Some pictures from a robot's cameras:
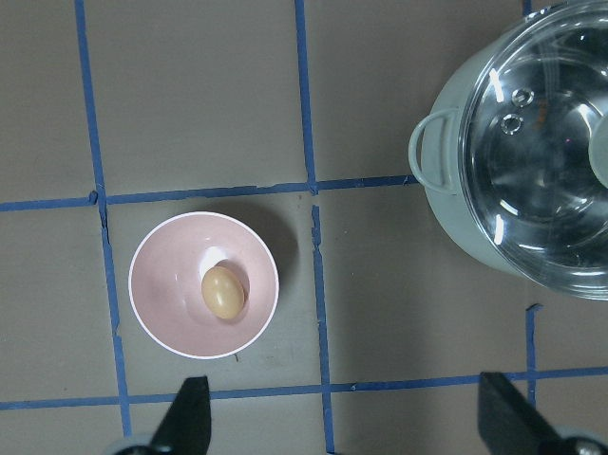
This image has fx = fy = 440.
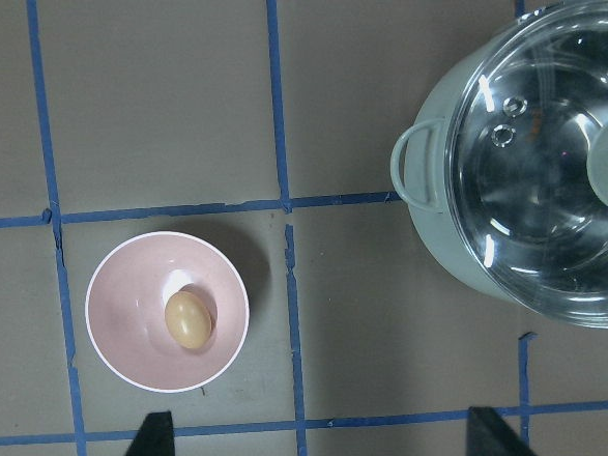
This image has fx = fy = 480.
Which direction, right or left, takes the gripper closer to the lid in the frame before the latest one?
right
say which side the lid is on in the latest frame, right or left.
right
